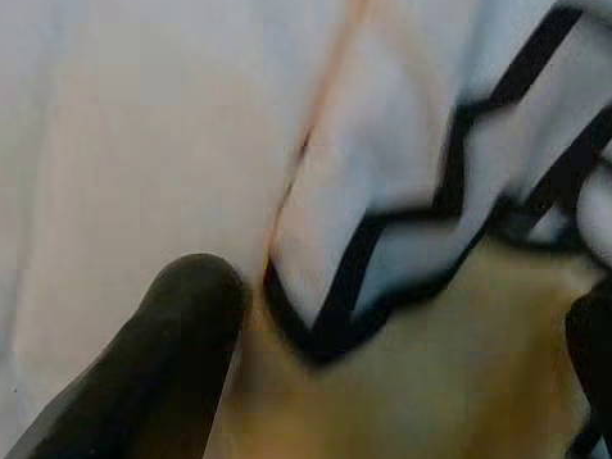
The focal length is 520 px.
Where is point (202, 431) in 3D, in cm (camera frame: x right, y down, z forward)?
(-1.6, 3.2, 8.3)

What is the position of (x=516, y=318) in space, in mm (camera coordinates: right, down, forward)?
(40, 17, 97)

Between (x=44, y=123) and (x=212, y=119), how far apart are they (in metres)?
0.032

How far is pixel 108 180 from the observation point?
102mm

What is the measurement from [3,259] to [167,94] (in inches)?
1.84

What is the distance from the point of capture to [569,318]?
95mm

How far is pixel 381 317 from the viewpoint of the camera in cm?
9.4

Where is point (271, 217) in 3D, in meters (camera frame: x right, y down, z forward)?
(-0.006, -0.002, 0.097)

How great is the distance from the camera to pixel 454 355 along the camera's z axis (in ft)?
0.316

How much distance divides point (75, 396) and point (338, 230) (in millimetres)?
48

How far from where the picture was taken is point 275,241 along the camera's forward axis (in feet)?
0.315

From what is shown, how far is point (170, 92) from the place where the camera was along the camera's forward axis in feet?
0.323

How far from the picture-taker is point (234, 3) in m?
0.100

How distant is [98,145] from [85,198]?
0.034 ft

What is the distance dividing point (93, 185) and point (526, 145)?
3.25 inches

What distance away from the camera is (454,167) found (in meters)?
0.095

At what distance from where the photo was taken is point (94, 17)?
0.100 metres

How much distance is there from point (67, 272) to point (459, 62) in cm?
8.4
